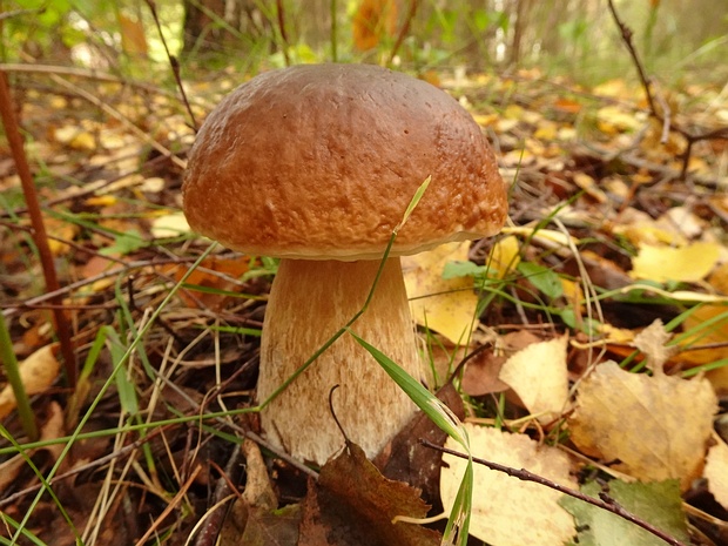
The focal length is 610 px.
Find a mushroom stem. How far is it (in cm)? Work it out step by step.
Pixel: (341, 364)
Endpoints: (322, 463), (343, 263)
Size in the image = √((343 - 322)² + (463 - 263)²) = 201 px
Physical size ≈ 6.8 cm
Depth = focal length · physical size / size in the image = 610 · 6.8 / 201 = 20.6 cm
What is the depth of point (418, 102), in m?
0.17
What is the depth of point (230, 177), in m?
0.17
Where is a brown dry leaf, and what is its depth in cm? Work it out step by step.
Pixel: (645, 422)
Endpoints: (578, 406), (708, 437)
Size in the image = √((708 - 578)² + (437 - 406)²) = 134 px
Physical size ≈ 4.2 cm
Depth = focal length · physical size / size in the image = 610 · 4.2 / 134 = 19.1 cm
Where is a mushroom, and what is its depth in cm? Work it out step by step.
Pixel: (338, 229)
Endpoints: (324, 462), (345, 67)
Size in the image = √((345 - 324)² + (462 - 67)²) = 396 px
Physical size ≈ 11.1 cm
Depth = focal length · physical size / size in the image = 610 · 11.1 / 396 = 17.1 cm
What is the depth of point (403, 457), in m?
0.20
